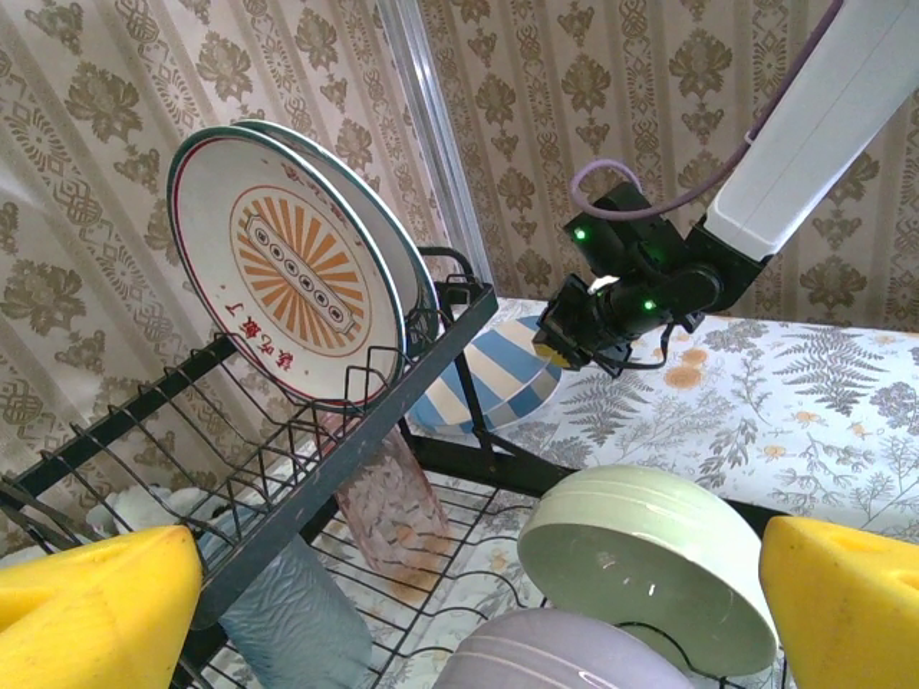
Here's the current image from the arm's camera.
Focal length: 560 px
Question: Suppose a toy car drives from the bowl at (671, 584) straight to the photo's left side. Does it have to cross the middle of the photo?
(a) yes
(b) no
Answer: a

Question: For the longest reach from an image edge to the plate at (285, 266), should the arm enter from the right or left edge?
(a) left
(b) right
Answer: b

